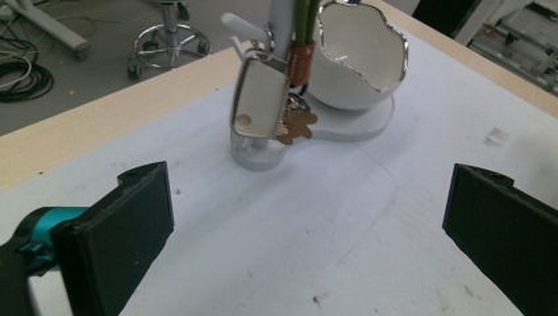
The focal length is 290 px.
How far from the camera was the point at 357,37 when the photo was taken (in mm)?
358

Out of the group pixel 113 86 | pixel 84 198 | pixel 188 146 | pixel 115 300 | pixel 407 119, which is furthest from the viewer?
pixel 113 86

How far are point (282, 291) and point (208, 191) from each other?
112 mm

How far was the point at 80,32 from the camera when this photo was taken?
4.425ft

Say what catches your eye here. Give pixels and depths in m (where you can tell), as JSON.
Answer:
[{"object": "small stand", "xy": [259, 157], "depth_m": 0.293}, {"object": "little gingerbread-man charm", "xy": [299, 125], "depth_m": 0.270}, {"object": "broken-edged white bowl", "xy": [358, 62]}, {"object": "white rectangular tag", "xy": [259, 99], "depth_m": 0.219}]

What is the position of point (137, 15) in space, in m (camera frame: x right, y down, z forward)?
(-0.755, -0.761, 1.509)

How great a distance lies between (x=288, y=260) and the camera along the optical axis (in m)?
0.25

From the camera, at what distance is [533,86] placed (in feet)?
1.72

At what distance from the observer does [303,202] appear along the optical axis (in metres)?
0.28

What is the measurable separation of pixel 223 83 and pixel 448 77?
0.37 meters

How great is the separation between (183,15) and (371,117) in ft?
4.50

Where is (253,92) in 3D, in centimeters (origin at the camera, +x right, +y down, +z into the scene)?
(-1.9, -4.9, 21.4)

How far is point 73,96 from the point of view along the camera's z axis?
1114 millimetres

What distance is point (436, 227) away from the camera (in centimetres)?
29.3

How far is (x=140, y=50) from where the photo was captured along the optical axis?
1.29 m

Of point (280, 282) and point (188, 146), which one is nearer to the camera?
point (280, 282)

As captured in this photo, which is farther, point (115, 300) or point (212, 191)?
point (212, 191)

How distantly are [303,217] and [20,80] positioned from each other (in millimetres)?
1365
